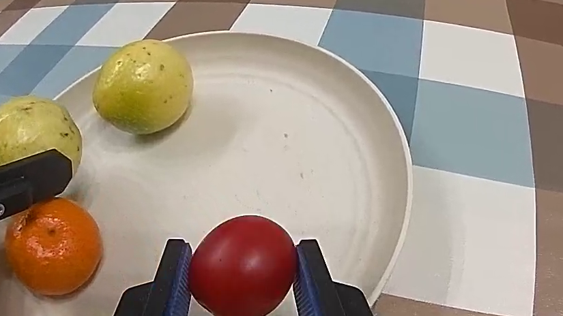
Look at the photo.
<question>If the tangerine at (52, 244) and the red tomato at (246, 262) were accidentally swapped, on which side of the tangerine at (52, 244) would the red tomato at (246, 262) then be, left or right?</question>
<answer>left</answer>
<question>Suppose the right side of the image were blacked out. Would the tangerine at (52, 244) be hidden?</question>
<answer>no</answer>
